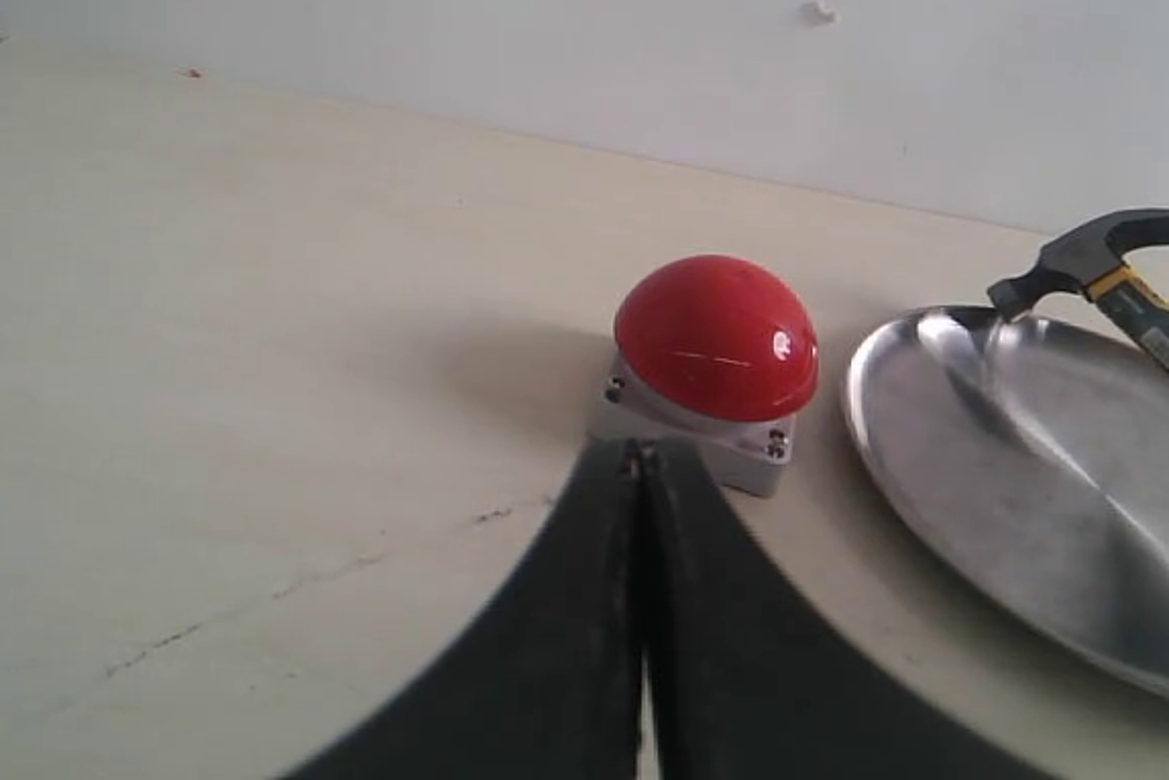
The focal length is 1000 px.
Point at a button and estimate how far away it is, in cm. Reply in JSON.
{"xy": [713, 341], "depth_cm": 35.9}
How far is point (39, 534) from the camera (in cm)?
32.7
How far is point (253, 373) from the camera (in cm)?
41.4
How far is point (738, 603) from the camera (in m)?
0.080
